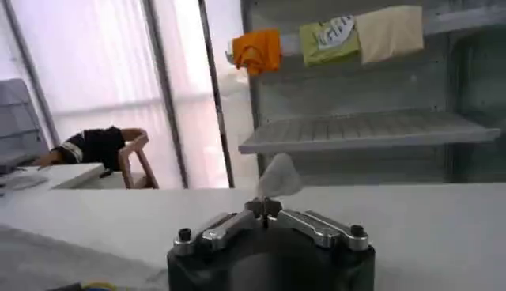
Question: I'm curious how wide the cloth @ (257,47) is. A rough figure will do.
Answer: 7 in

